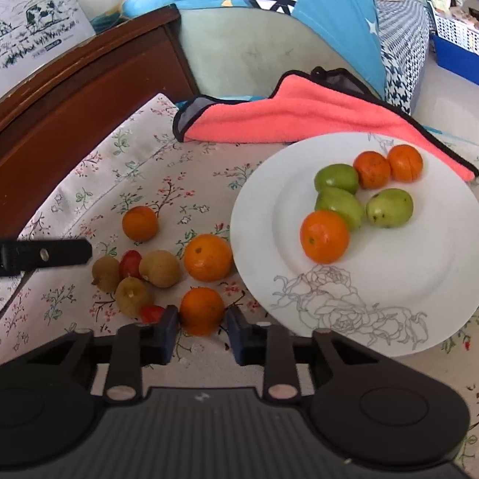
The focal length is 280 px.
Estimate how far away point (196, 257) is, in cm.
17.8
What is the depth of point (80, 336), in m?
0.08
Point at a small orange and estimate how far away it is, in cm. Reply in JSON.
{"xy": [202, 308], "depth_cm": 13.7}
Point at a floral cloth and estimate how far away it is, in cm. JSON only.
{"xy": [191, 183], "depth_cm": 27.2}
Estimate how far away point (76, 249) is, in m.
0.16
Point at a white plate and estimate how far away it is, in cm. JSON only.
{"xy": [402, 288], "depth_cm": 13.4}
